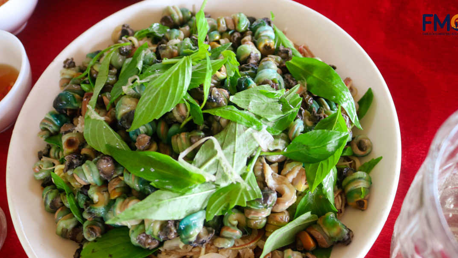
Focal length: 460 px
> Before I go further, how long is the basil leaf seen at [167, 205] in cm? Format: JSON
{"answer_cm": 7.0}
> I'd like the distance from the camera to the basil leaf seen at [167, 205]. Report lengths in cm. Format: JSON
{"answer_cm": 28.4}
